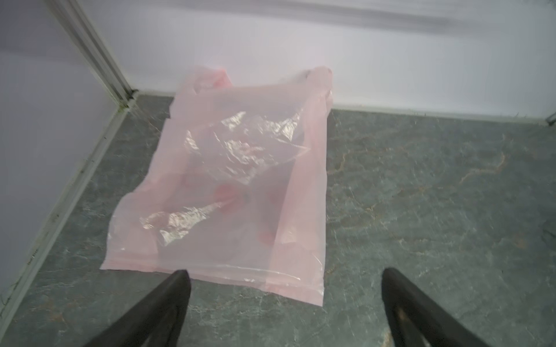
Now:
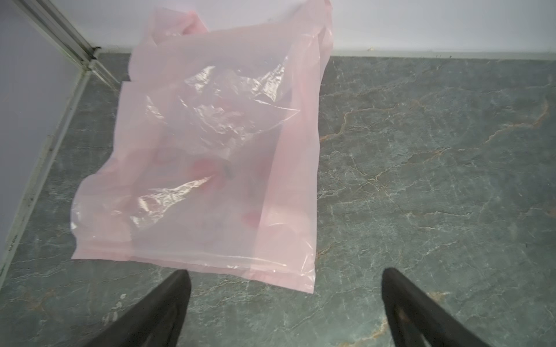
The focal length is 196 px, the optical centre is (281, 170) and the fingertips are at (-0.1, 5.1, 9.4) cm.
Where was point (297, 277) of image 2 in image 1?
[308, 291]
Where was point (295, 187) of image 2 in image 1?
[306, 210]
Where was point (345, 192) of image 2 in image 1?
[346, 219]
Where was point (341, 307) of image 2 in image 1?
[346, 323]
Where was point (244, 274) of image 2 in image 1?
[260, 287]
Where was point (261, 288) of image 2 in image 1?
[273, 303]
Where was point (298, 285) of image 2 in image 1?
[309, 299]
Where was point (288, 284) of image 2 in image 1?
[300, 297]
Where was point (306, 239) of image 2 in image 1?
[316, 255]
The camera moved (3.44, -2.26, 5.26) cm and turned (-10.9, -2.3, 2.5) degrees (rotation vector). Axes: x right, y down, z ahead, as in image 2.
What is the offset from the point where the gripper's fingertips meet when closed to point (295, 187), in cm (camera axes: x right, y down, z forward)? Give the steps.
Same point in image 1: (306, 210)
Lens distortion: small
With the camera's turn undone = (306, 210) rotated by (10.9, 2.3, -2.5) degrees = (314, 171)
Parallax in x = 314 − 295 = 19 px
Pixels from centre = 314 − 281 = 33 px
Depth = (focal length × move right − pixels from centre × move ahead) ÷ parallax = (196 × 3.44 − 33 × 5.26) ÷ 19 = (674.24 − 173.58) ÷ 19 = 500.66 ÷ 19 = 26.4 cm
Right of the camera ≈ 1.9 cm
Down from the camera ≈ 2.1 cm
From the fingertips = (right, down, depth) − fingertips = (1.9, 2.1, 26.4) − (-0.1, 5.1, 9.4) = (2.0, -3.0, 17.0) cm
If I closed now, would that point be between the fingertips? no
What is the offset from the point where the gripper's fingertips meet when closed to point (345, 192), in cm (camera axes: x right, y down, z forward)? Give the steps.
Same point in image 1: (346, 219)
Lens distortion: small, but non-square pixels can throw off triangulation
Estimated depth ≈ 30.8 cm
Right of the camera ≈ 10.2 cm
Down from the camera ≈ 3.2 cm
From the fingertips = (right, down, depth) − fingertips = (10.2, 3.2, 30.8) − (-0.1, 5.1, 9.4) = (10.3, -1.9, 21.4) cm
If I closed now, would that point be between the fingertips? no
